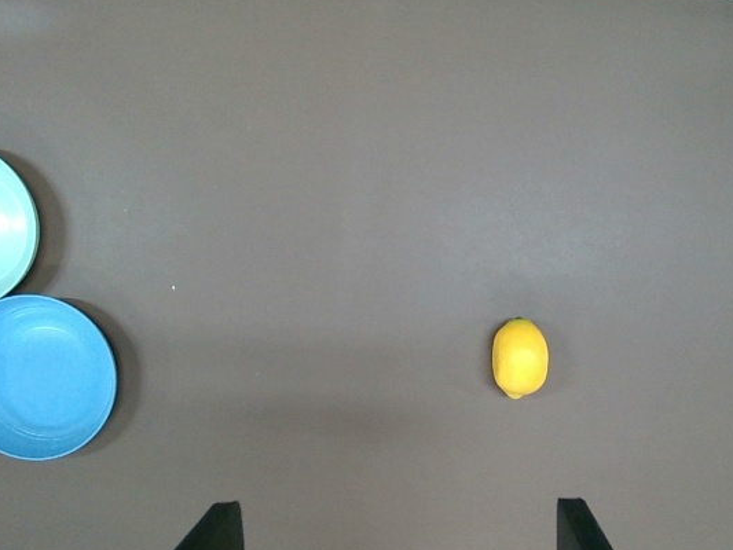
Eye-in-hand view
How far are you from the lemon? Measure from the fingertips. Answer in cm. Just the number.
43

